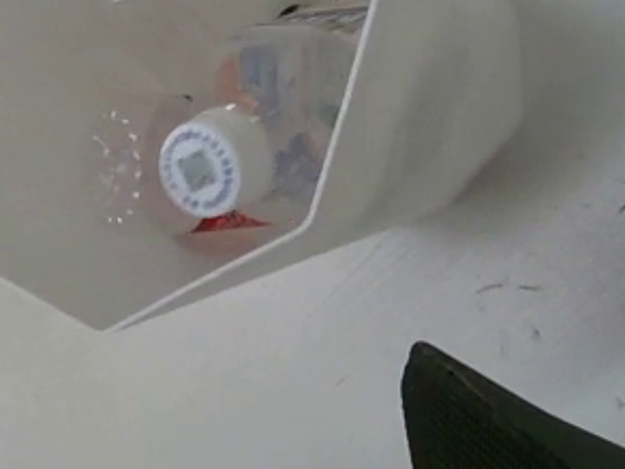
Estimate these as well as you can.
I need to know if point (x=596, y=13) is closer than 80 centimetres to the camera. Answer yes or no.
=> Yes.
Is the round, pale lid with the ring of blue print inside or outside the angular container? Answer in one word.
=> Inside
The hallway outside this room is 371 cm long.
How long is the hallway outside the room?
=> The hallway is 371 cm long.
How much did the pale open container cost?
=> Can't tell from the photo.
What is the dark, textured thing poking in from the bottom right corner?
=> It looks like a finger of the gripper.
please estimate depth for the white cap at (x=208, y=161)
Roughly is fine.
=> ~24 centimetres.
